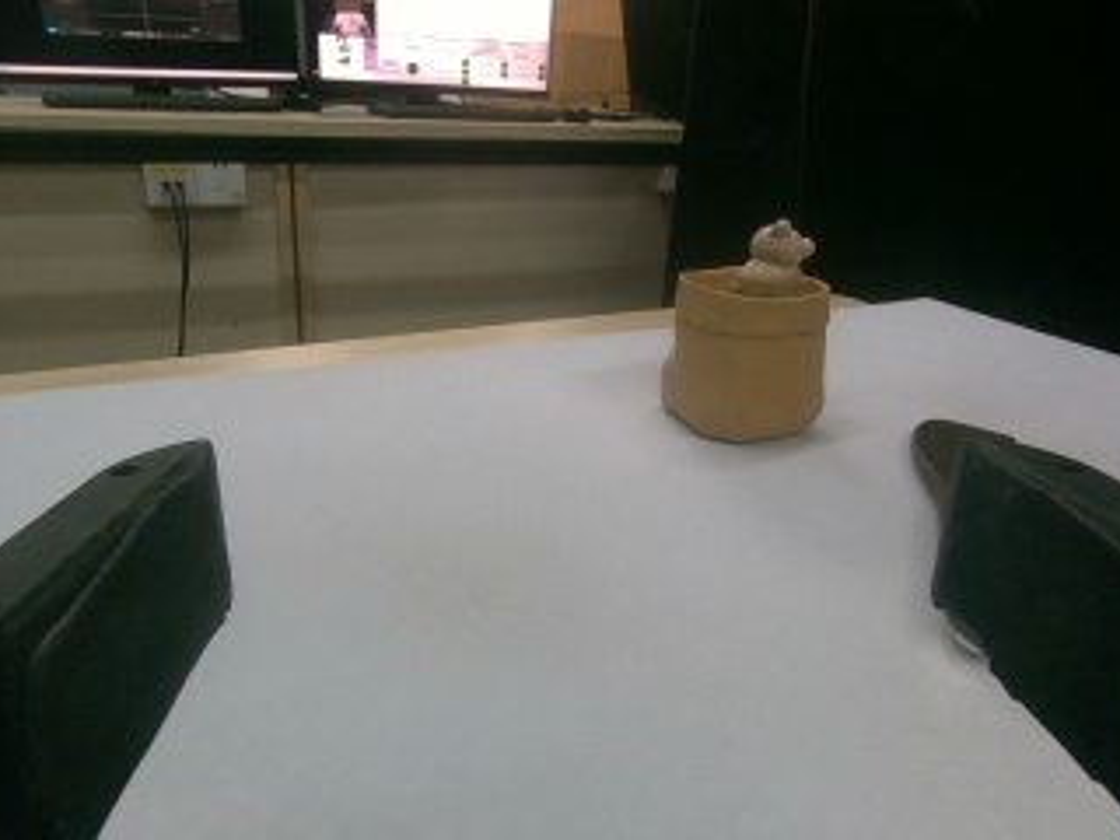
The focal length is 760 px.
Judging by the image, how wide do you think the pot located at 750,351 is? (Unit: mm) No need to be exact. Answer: 75 mm.
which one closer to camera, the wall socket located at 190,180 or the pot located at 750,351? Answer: The pot.
